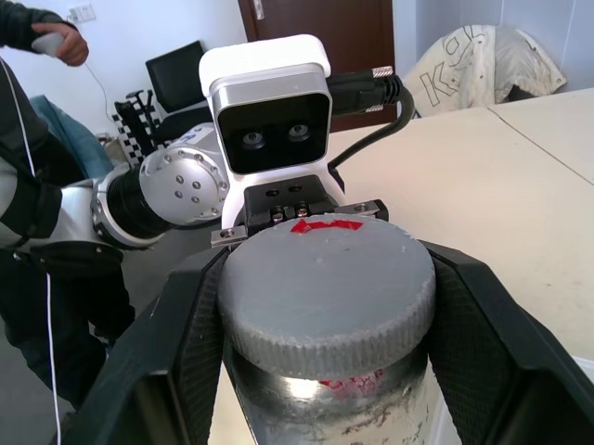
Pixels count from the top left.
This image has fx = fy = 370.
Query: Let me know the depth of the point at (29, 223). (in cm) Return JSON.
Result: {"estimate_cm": 27.0}
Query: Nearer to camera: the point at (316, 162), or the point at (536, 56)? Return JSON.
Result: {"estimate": "point at (316, 162)"}
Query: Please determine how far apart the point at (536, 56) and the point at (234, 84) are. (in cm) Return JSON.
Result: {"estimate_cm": 119.4}
